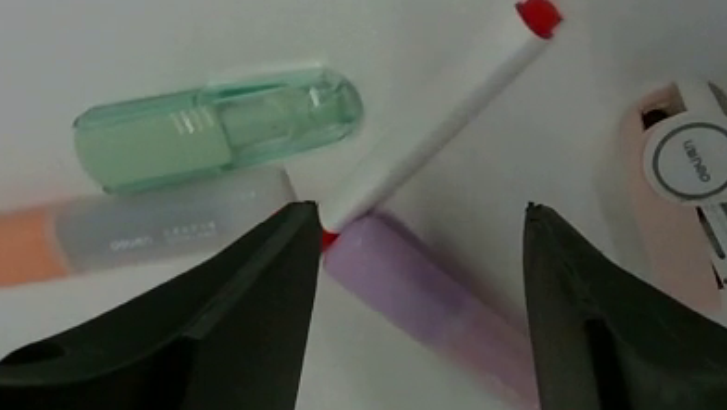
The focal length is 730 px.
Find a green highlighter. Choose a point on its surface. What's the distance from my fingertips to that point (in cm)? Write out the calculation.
Where the fingertips would meet: at (415, 224), depth ≈ 14.9 cm
Green highlighter: at (188, 134), depth ≈ 20.8 cm
Ahead = object depth - fingertip depth = 20.8 - 14.9 = 5.9 cm
Right of the fingertips ≈ -6.8 cm
Down from the fingertips ≈ -1.8 cm
Total distance = sqrt(ahead^2 + right^2 + down^2) = sqrt(5.9^2 + (-6.8)^2 + (-1.8)^2) = 9.2 cm
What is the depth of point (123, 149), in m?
0.213
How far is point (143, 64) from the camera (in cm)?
21.3
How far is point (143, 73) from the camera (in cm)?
21.4
